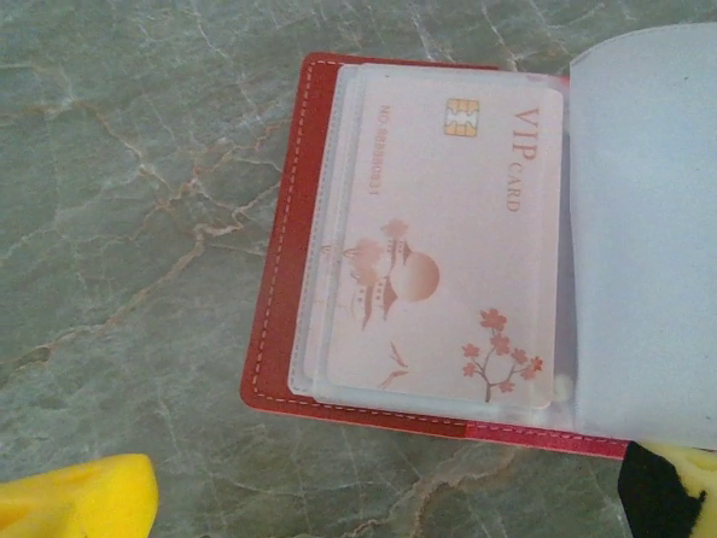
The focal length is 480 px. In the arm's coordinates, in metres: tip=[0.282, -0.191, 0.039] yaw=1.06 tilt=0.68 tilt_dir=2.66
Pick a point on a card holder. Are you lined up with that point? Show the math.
Card holder: at (280, 241)
Spot straight below the gripper: (390, 451)
Gap right in the picture ≈ -0.030 m
Gap up in the picture ≈ 0.058 m
Picture right, in the arm's axes = (cos(yaw), sin(yaw)) = (cos(1.06), sin(1.06)) = (0.489, 0.872)
Picture up, in the arm's axes = (-sin(yaw), cos(yaw)) = (-0.872, 0.489)
Move = gap right * picture right + gap up * picture up = -0.030 * (0.489, 0.872) + 0.058 * (-0.872, 0.489) = (-0.065, 0.002) m
Target = tip + move = (0.282, -0.191) + (-0.065, 0.002) = (0.217, -0.189) m
Length of the move = sqrt((-0.065)^2 + 0.002^2) = 0.065 m
Lined up (within 0.02 m)? 0.065 >= 0.02, so no
